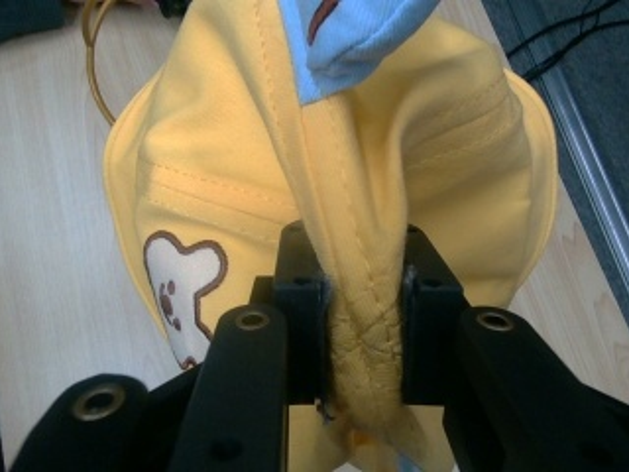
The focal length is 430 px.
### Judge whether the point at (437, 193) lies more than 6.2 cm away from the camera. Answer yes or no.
Yes.

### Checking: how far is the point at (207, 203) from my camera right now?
Approximately 12.6 cm.

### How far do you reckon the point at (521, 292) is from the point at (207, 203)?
Around 41.3 cm, point to point.

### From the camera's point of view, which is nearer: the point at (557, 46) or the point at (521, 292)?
Looks like the point at (521, 292).

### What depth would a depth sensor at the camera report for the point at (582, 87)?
The depth is 128.1 cm.

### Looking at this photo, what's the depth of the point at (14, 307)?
It's roughly 37.6 cm from the lens.

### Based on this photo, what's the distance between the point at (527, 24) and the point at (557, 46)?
I'd say 11.1 cm.

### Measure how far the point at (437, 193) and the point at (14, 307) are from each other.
39.4 cm or so.

